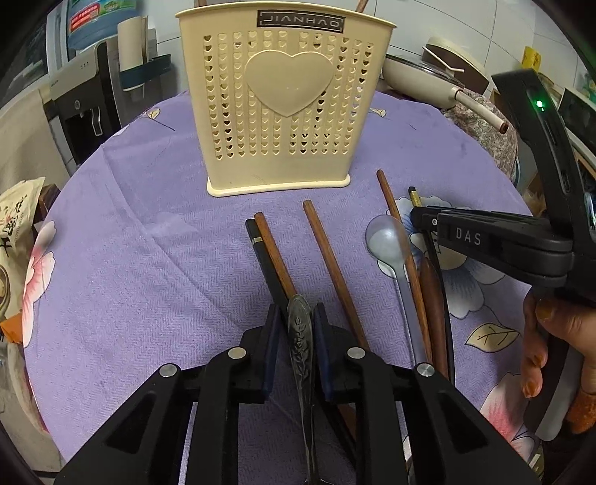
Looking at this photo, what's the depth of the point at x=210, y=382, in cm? 6 centimeters, roughly.
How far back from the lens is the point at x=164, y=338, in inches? Estimated at 4 inches.
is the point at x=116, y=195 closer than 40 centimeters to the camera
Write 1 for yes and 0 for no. 1
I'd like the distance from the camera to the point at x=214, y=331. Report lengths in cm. 12 centimeters or so.
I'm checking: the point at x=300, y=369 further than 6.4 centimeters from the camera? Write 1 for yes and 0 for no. 1
